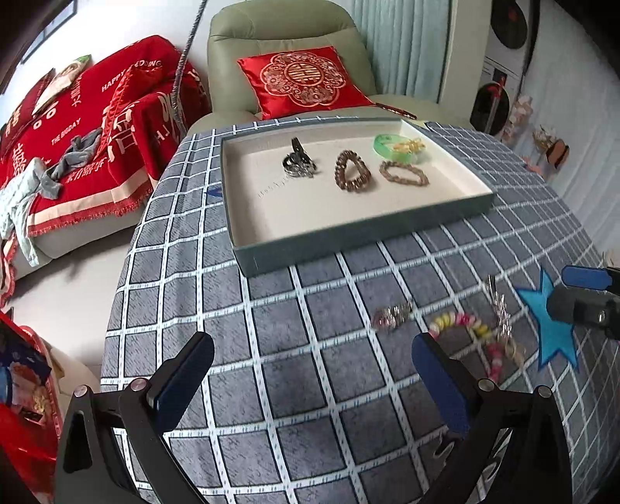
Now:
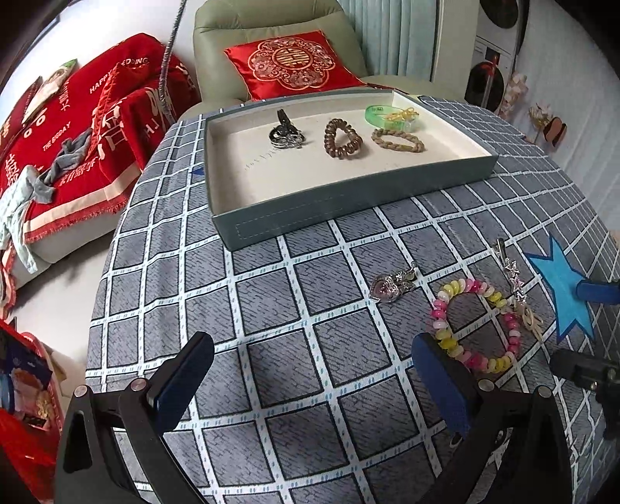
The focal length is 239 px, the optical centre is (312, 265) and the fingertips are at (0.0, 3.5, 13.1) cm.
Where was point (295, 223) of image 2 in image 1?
[306, 255]
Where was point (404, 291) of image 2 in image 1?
[400, 322]
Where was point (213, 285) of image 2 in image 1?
[230, 308]
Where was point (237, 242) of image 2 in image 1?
[253, 270]
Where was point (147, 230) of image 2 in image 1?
[163, 247]
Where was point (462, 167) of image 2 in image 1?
[462, 204]
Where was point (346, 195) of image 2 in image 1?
[354, 232]
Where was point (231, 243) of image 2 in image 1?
[248, 271]
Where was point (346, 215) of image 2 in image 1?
[352, 249]
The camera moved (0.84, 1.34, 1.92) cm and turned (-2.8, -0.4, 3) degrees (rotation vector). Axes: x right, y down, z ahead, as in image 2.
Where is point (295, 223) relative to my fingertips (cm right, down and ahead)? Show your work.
Match in image 1: (306, 255)
Lens distortion: small
Corrected for the turn = (306, 255) rotated by (2.8, 0.4, -3) degrees = (307, 244)
Shift in y = 244 - 223 = 21 px
Pixels from centre = 244 - 265 = -21 px
Depth = (focal length × move down - pixels from centre × move ahead) / shift = (239 × 1.34 - (-21) × 1.92) / 21 = (320.26 - (-40.32)) / 21 = 360.58 / 21 = 17.2 cm
Right of the camera = (x - centre x) × depth / focal length = (295 - 312) × 17.2 / 239 = -1.2 cm
Down from the camera = (y - centre y) × depth / focal length = (223 - 265) × 17.2 / 239 = -3.0 cm
From the fingertips = (right, down, depth) - fingertips = (-1.2, -3.0, 17.2) - (0.0, 3.5, 13.1) = (-1.2, -6.5, 4.1) cm
Would closing now pinch that exact spot? no
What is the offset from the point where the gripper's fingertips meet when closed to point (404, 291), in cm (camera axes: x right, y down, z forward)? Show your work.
Match in image 1: (400, 322)
Lens distortion: too large to triangulate
Depth by eye ≈ 14.0 cm
Right of the camera ≈ 5.7 cm
Down from the camera ≈ 1.6 cm
From the fingertips = (right, down, depth) - fingertips = (5.7, 1.6, 14.0) - (0.0, 3.5, 13.1) = (5.7, -1.9, 0.9) cm
Would closing now pinch that exact spot? no
